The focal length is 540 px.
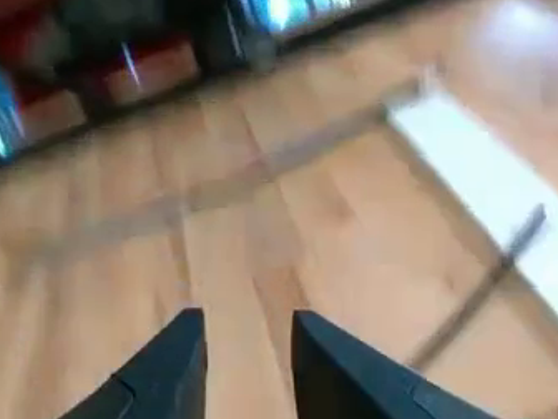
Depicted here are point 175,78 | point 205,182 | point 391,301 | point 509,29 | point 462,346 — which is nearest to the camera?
point 462,346

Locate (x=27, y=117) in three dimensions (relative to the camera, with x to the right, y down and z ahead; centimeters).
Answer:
(-31.2, -11.5, 63.7)

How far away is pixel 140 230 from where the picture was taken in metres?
0.458

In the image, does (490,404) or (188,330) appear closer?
(188,330)

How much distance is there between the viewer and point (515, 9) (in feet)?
1.985

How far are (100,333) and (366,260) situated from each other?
0.620ft

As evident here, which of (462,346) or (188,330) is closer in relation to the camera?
(188,330)

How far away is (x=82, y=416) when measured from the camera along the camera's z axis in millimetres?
59

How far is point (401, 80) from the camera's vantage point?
0.547m

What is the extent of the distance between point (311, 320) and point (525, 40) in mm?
523

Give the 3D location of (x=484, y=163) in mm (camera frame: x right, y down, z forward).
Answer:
(144, -32, 410)

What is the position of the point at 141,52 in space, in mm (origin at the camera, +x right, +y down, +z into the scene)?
(-165, -187, 636)

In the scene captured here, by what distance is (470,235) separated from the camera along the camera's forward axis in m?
0.355

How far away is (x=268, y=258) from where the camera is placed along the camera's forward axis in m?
0.385

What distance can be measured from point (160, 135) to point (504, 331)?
0.424 m

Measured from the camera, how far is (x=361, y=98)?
539 mm

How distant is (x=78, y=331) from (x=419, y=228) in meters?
0.248

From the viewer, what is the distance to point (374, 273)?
347 mm

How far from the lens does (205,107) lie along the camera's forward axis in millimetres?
630

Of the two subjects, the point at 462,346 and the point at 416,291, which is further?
the point at 416,291

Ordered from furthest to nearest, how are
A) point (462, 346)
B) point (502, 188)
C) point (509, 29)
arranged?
point (509, 29) → point (502, 188) → point (462, 346)

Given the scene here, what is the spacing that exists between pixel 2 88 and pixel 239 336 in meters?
0.471

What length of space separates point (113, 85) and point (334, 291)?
0.435m
